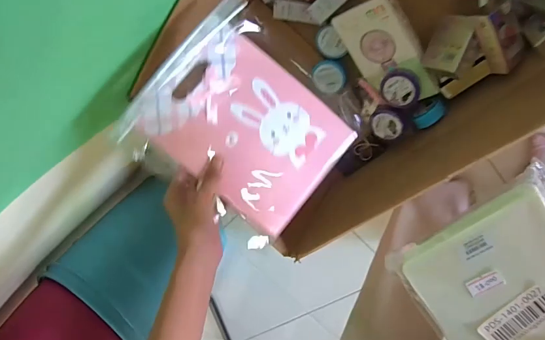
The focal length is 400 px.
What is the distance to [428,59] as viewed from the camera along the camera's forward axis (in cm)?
47.9

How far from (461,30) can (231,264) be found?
903 mm

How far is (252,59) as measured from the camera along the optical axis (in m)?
0.42

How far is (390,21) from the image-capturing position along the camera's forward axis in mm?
473

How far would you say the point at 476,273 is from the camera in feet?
0.64

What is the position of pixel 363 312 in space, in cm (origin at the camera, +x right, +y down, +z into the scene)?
(10.0, 16.0, 42.2)

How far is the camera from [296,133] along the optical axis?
0.43 m

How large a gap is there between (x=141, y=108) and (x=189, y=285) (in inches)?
7.22

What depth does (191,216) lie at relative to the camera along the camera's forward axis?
1.272ft

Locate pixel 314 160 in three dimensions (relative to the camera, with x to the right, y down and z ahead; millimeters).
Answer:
(46, -10, 437)

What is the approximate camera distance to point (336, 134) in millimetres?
439

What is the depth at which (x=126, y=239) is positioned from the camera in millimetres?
780

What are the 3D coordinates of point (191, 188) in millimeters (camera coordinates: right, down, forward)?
(-83, 17, 405)

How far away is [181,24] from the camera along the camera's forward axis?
46.8cm
